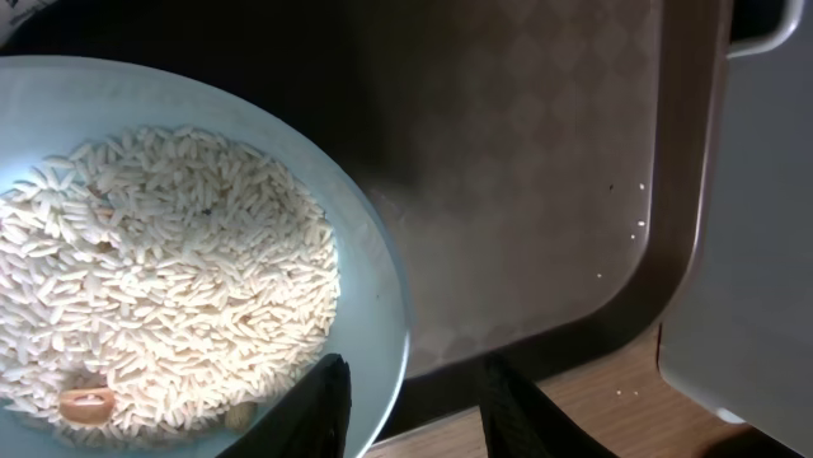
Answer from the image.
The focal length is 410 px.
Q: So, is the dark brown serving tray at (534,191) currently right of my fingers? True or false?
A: true
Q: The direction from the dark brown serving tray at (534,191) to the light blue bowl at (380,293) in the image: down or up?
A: down
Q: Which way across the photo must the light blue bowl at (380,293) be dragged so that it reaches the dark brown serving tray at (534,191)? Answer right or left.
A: right
